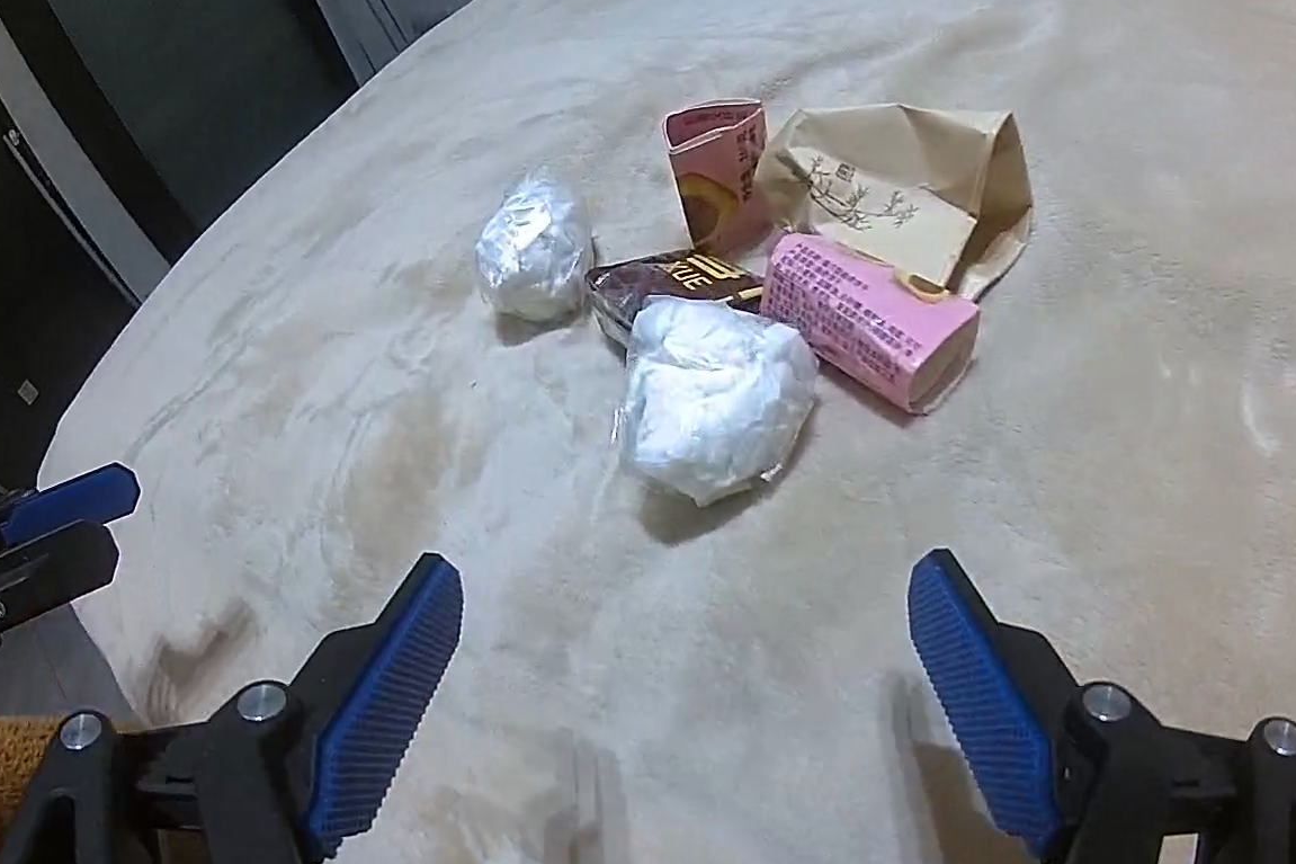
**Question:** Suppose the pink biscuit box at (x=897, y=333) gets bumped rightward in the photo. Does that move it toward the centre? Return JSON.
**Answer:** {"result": "no"}

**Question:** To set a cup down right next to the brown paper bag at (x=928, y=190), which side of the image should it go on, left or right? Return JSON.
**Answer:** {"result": "right"}

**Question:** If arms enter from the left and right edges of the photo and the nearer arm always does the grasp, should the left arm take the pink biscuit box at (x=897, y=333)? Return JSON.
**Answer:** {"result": "no"}

